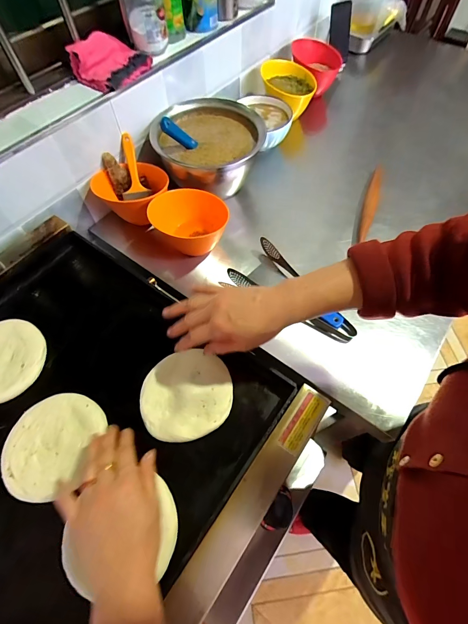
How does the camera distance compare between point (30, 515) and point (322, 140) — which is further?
point (322, 140)

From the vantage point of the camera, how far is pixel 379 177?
80.0 centimetres

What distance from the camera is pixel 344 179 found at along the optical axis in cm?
88.0

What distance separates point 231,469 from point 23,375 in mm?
327

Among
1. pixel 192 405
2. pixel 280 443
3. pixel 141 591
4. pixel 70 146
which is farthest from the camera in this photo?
pixel 70 146

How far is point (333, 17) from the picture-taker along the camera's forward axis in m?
1.010

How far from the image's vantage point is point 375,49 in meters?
1.188

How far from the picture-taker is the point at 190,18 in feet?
2.269

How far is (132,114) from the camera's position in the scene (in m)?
0.865

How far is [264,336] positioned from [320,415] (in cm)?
13.7

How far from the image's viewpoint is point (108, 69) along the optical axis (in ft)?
2.018

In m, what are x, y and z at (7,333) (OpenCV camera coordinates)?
(-0.348, 0.032, 0.471)

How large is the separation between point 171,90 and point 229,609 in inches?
43.47

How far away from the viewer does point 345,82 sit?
119.8 cm

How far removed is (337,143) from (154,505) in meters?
1.010

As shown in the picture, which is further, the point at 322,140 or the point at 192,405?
the point at 322,140

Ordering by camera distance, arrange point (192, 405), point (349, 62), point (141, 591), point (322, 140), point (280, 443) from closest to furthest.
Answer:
point (141, 591), point (280, 443), point (192, 405), point (322, 140), point (349, 62)

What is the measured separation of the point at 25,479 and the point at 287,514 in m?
0.394

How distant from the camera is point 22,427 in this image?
41.1cm

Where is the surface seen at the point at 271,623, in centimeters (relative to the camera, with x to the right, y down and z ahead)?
(11.7, 96.5, 95.2)

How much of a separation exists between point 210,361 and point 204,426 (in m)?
0.087

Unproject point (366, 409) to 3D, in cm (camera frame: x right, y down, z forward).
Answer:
(23.2, 17.1, 53.6)

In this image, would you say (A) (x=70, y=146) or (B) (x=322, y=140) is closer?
(A) (x=70, y=146)
